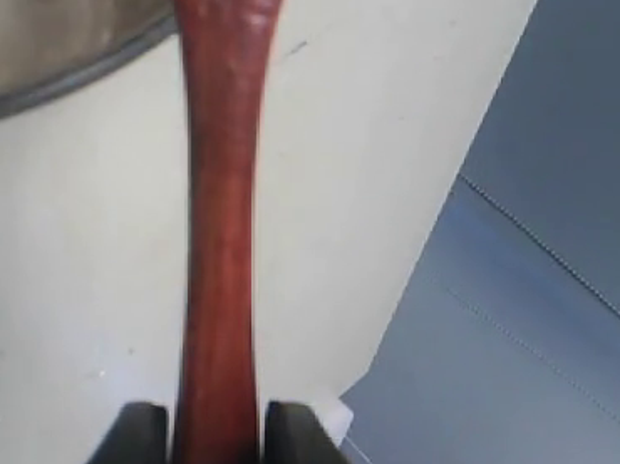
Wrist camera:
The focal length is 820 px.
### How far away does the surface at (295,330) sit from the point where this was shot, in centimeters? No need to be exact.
It's about 48 centimeters away.

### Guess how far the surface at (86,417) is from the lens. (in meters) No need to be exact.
Maybe 0.34 meters.

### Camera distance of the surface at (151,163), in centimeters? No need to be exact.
Roughly 26 centimeters from the viewpoint.

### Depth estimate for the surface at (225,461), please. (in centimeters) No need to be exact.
10 centimeters, roughly.

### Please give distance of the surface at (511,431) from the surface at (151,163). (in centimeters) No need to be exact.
roughly 91 centimeters

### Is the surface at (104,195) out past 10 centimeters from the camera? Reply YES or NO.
YES

